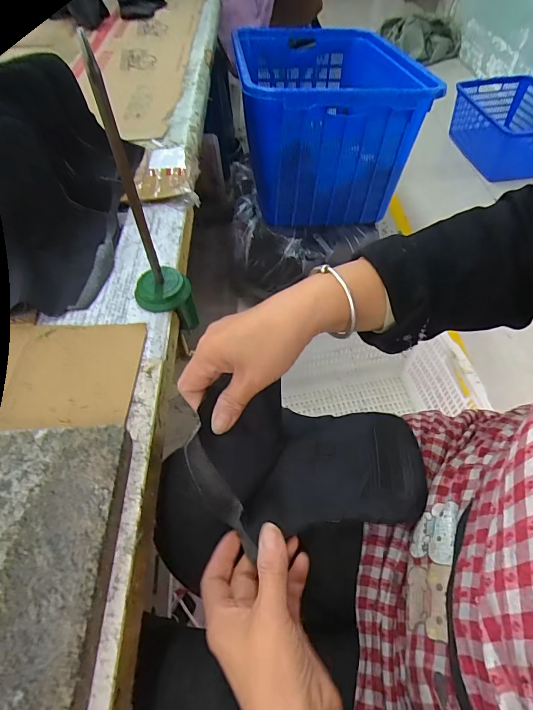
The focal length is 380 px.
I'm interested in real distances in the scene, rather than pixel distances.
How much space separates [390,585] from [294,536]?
9.2cm

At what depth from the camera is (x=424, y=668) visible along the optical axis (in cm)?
26.2

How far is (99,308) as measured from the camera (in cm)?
43.4

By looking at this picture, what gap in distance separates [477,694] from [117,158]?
0.449 meters

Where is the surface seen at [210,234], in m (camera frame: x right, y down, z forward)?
(-0.242, -0.524, 1.656)

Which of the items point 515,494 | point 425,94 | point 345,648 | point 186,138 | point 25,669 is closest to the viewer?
point 515,494

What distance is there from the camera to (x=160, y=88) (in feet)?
2.613

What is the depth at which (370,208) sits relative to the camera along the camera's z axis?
46.59 inches

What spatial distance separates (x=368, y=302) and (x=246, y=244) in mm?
1001

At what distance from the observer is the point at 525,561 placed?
0.542 feet

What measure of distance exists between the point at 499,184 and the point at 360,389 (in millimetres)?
1480

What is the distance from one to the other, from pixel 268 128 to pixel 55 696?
1.098m

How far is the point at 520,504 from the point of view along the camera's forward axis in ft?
0.586

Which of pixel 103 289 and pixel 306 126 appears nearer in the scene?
pixel 103 289

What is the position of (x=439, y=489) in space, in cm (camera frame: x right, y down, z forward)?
(15.0, 11.7, 33.2)

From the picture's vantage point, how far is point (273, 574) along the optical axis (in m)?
0.273

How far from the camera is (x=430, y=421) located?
16.60 inches

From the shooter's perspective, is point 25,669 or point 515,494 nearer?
point 515,494

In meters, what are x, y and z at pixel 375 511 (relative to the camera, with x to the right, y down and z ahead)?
(0.092, 0.133, 0.323)

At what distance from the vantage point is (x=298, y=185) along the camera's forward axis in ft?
3.738

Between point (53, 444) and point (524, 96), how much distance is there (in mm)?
2671

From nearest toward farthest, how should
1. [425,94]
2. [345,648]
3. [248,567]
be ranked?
[248,567] < [345,648] < [425,94]

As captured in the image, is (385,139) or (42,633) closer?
(42,633)
